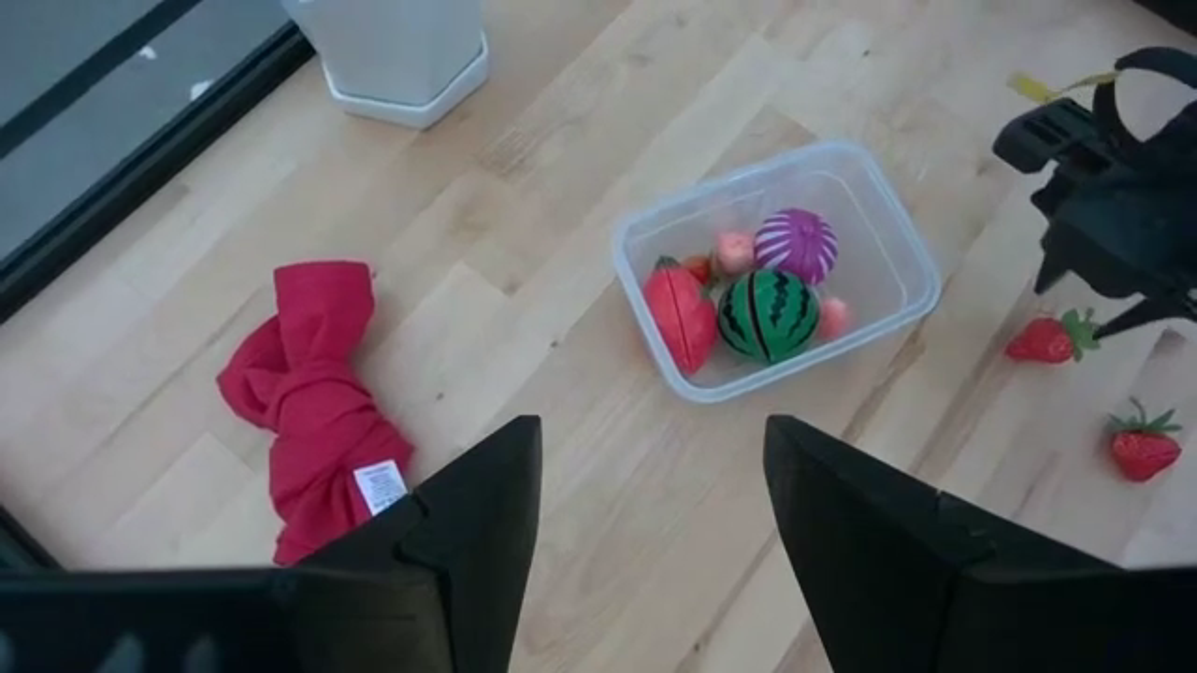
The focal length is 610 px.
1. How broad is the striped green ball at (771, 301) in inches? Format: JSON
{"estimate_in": 2.3}
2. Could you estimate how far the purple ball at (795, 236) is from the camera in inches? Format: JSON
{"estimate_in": 15.6}
